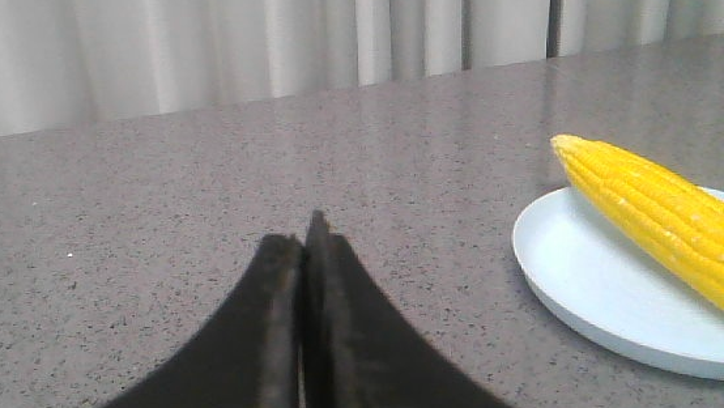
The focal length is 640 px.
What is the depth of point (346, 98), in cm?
74.1
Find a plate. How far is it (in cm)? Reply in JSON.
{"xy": [586, 271], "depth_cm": 39.8}
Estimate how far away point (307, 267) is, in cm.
11.5
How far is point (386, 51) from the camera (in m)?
0.775
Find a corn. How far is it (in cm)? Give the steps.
Location: (664, 212)
Endpoints: (628, 235), (675, 174)
Size in the image = sqrt((675 - 628)^2 + (235 - 174)^2) = 77 px
Actual size: about 4.8 cm
Depth = focal length * actual size / size in the image = 640 * 4.8 / 77 = 39.9 cm
